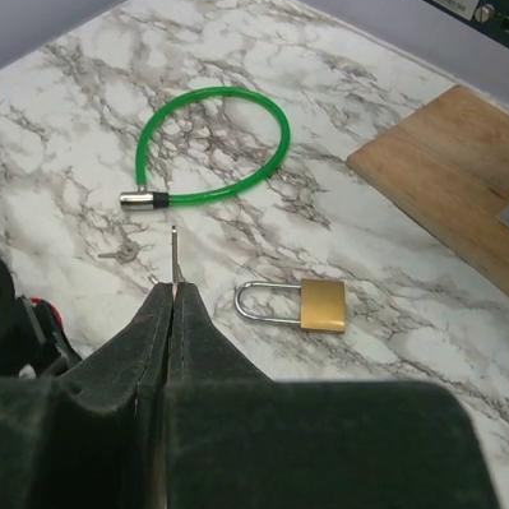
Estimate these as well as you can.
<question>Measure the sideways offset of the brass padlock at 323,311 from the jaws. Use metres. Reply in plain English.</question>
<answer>Centering the tool tip on the brass padlock at 323,311 calls for a sideways translation of 0.136 m right.</answer>
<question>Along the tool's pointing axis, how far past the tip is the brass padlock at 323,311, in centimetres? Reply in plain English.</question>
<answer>Only counting the approach direction, the brass padlock at 323,311 is forward of the fingertip plane by 18.2 cm.</answer>
